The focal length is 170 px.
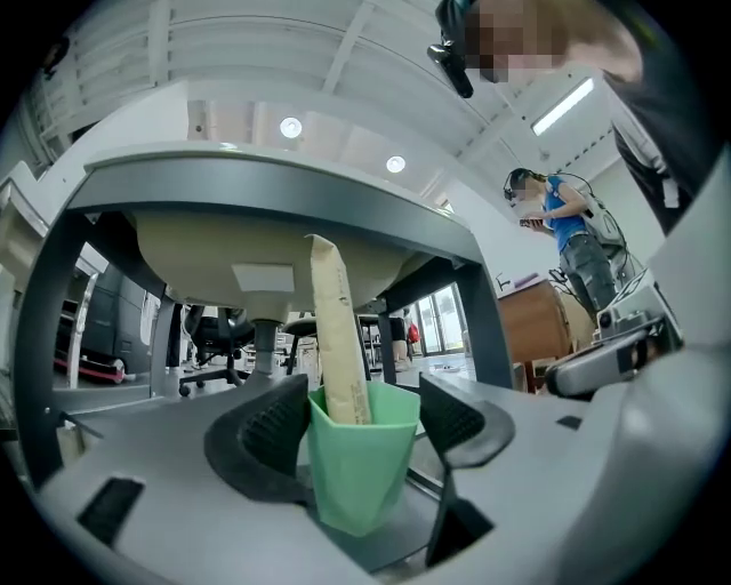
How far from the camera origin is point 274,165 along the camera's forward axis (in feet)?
0.503

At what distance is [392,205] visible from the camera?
0.209 metres

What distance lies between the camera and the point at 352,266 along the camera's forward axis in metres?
0.254

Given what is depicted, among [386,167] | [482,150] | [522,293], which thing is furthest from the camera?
[386,167]

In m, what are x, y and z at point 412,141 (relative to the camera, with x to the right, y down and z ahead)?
(0.540, -1.690, 1.514)

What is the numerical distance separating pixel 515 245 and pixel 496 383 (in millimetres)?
3799

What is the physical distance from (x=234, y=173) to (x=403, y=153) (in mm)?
5428

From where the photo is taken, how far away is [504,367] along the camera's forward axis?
0.221 metres

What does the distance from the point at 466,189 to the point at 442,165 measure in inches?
103.26

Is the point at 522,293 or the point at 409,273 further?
the point at 522,293

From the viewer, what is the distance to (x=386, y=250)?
0.255 meters

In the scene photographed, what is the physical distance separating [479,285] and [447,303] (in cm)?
478.7

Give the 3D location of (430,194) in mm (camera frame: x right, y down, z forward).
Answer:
(2013, -3015, 4688)

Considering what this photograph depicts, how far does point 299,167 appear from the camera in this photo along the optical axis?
16.6 centimetres

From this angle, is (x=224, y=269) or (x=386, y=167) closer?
(x=224, y=269)

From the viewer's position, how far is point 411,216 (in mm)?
219

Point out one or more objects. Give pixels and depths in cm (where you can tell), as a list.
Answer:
- tube (342, 331): 11.4 cm
- cup (362, 463)

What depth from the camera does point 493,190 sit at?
2157mm
